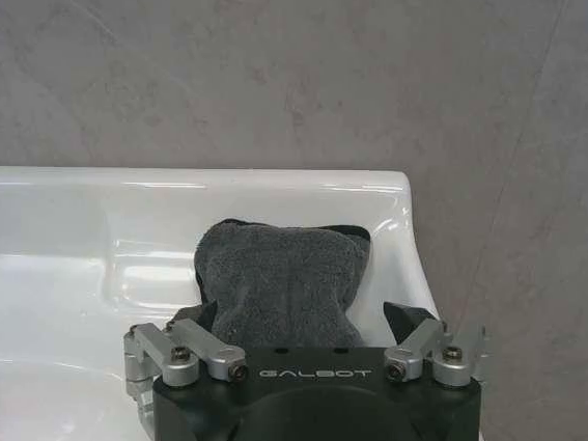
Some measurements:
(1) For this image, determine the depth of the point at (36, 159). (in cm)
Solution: 28.7
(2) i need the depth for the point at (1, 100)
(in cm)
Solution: 26.3
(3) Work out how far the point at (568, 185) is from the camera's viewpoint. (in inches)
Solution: 12.0
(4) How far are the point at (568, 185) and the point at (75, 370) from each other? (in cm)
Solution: 36.0
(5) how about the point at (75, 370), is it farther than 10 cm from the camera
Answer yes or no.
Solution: Yes.
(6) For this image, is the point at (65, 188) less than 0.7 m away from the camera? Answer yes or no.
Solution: Yes.
